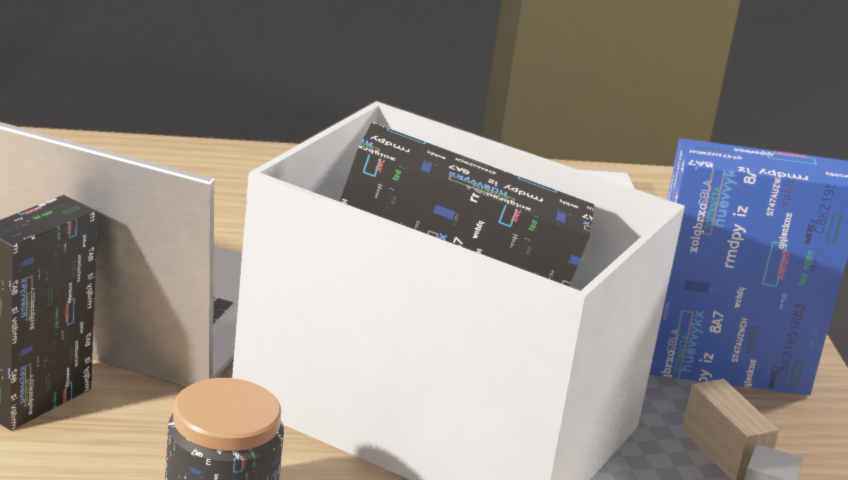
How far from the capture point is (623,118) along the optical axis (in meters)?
3.018

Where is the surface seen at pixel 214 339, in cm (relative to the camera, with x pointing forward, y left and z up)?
(154.5, 18.9, -9.0)

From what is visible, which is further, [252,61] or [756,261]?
[252,61]

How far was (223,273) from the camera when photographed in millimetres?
1654

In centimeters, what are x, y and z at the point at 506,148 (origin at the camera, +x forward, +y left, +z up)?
(148.0, -7.1, 7.9)

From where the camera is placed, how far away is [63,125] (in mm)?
3350

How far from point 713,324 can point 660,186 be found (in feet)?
1.415

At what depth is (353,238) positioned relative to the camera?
1348mm

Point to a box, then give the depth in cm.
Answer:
(752, 266), 154.4 cm

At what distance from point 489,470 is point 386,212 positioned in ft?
0.733

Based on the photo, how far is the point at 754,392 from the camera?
1.599 meters

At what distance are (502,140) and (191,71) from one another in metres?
0.930

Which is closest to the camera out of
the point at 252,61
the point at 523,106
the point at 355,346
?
the point at 355,346

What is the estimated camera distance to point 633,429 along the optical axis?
1.511 meters

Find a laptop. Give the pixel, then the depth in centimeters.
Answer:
(138, 253), 142.7 centimeters

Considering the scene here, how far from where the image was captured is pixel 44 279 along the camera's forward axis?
136.8cm

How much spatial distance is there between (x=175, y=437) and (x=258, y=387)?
0.078 m

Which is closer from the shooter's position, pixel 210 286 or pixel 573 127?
pixel 210 286

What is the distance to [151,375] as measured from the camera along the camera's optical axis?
1497mm
